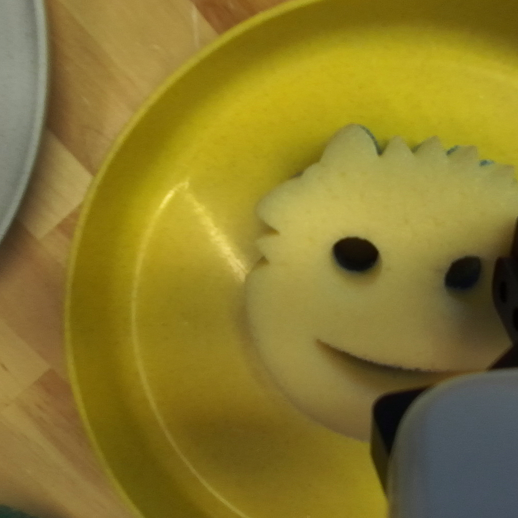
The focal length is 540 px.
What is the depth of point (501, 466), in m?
0.07
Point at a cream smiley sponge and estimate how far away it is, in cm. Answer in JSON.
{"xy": [374, 321], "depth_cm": 17.2}
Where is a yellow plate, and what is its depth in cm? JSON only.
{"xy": [458, 59], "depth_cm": 18.8}
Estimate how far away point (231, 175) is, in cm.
19.9
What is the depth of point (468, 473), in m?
0.07
